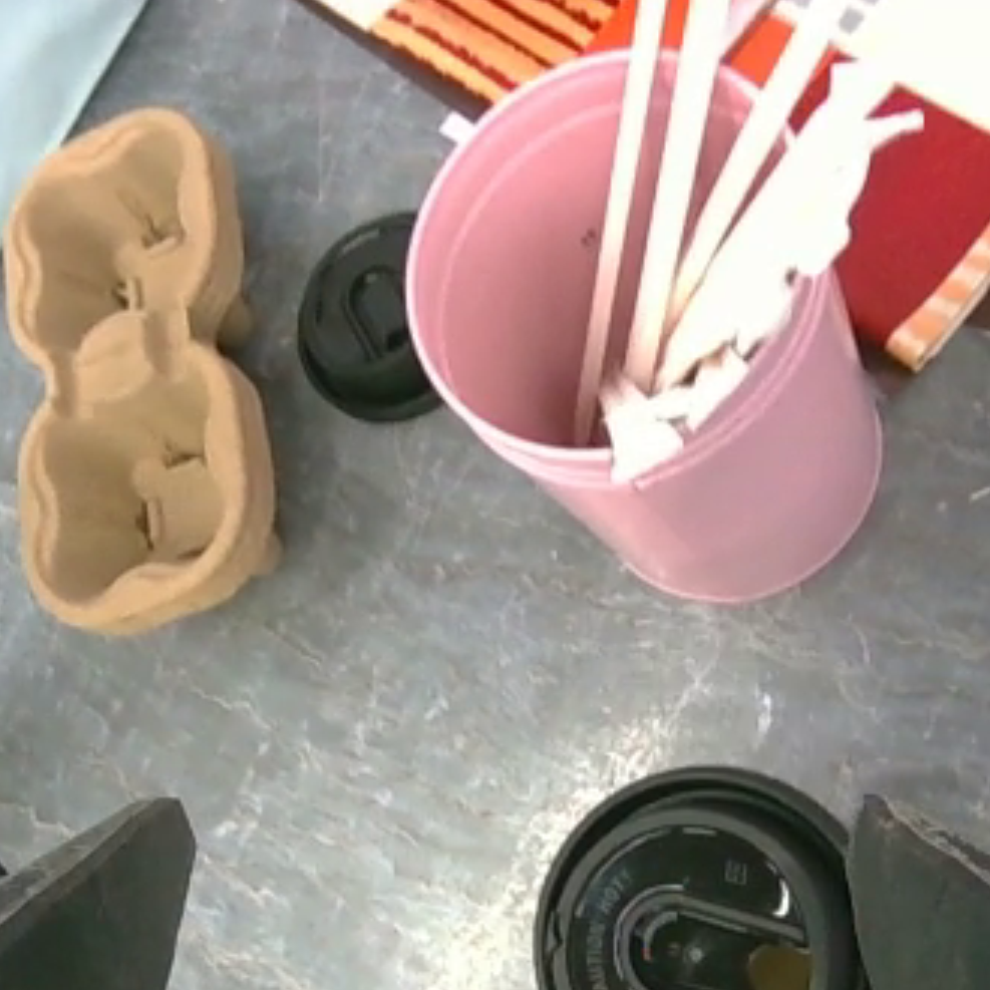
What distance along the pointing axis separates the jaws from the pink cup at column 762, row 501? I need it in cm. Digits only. 16.7
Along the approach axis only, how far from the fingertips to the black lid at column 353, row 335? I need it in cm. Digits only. 32.4
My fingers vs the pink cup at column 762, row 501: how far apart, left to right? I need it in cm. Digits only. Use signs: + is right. 6.8
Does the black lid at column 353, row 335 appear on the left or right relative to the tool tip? left
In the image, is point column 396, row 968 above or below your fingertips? below
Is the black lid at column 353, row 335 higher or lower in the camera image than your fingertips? higher
